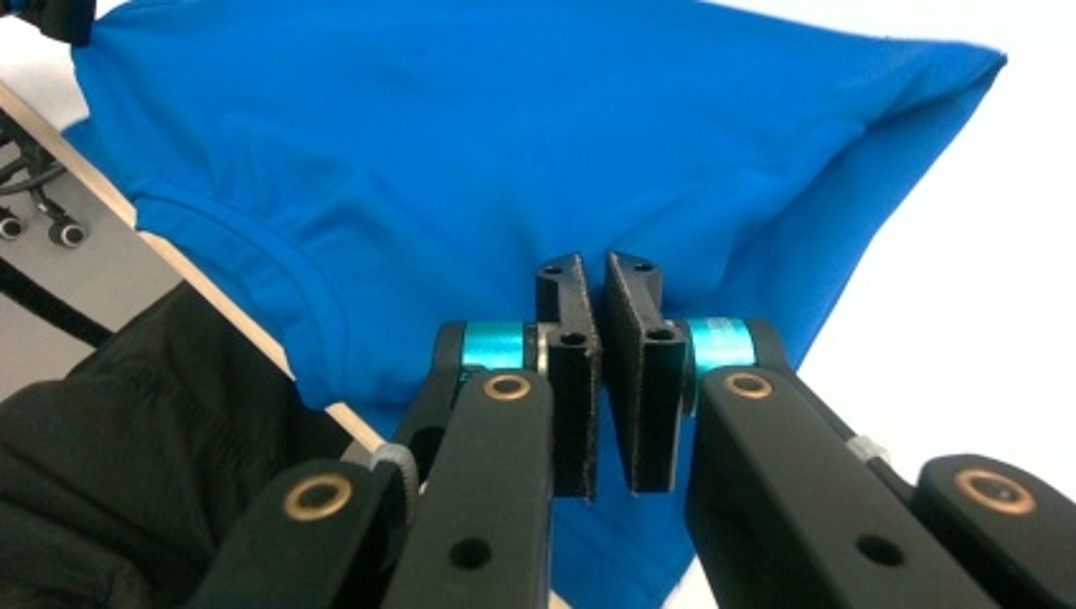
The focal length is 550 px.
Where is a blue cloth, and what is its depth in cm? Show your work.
Location: (371, 150)
Opposite edges: (138, 216), (886, 216)
Size in the image = 886 - 138 = 748 px
True size ≈ 25.1 cm
Distance = focal length · true size / size in the image = 550 · 25.1 / 748 = 18.5 cm
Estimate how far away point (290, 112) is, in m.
0.202
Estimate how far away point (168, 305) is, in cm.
40.0
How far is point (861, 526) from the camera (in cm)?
4.9
